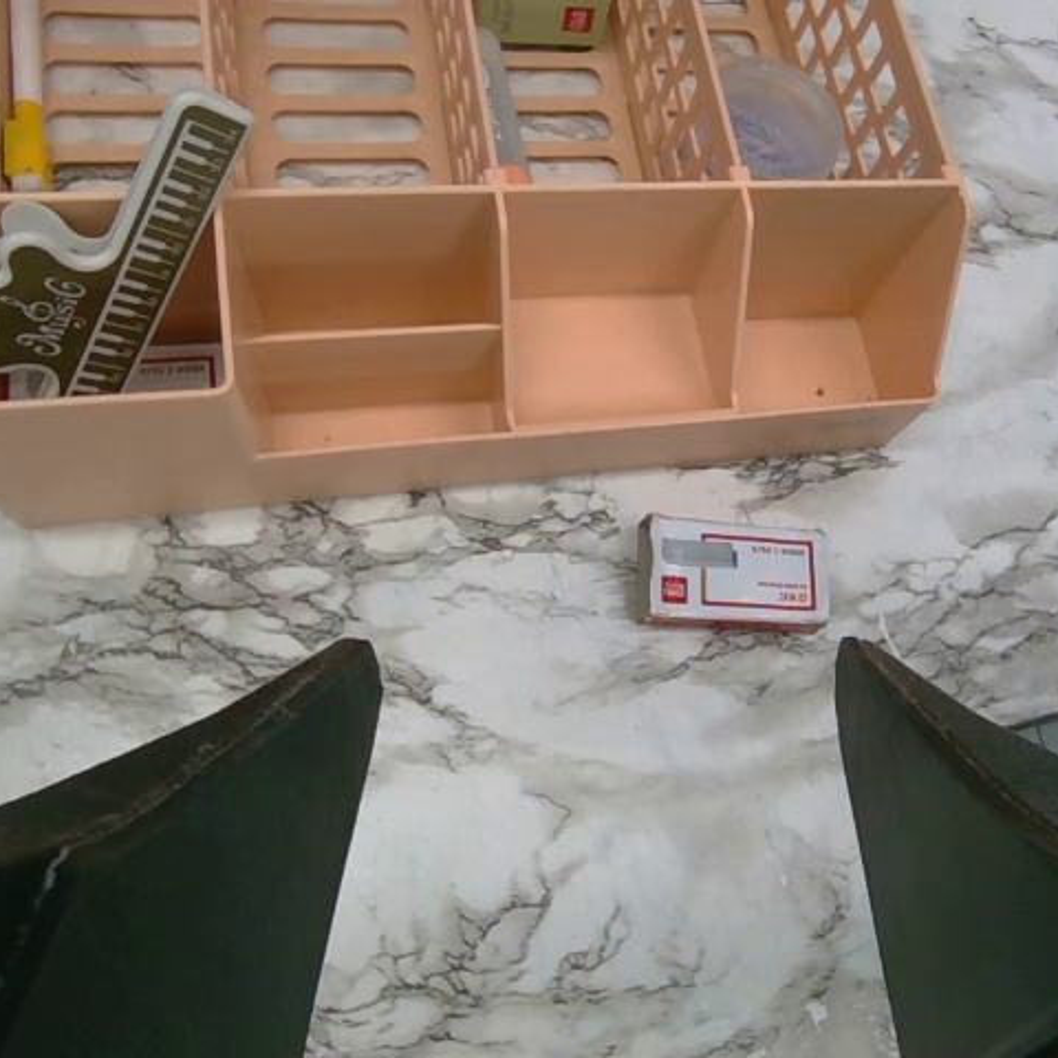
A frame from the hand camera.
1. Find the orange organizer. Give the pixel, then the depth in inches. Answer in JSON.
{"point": [415, 419], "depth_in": 13}
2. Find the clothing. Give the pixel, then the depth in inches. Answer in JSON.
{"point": null, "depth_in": null}
